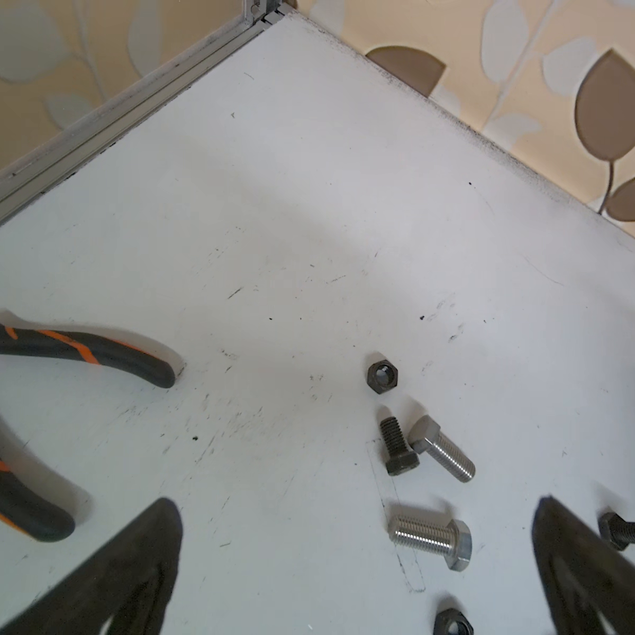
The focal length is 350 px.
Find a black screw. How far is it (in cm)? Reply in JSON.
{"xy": [622, 532], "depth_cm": 26.5}
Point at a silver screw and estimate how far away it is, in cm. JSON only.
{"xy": [428, 440], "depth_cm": 24.1}
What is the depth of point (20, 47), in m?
0.262
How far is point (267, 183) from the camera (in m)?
0.315
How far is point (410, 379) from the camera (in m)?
0.280
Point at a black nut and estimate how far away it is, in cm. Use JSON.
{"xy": [382, 373], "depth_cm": 27.0}
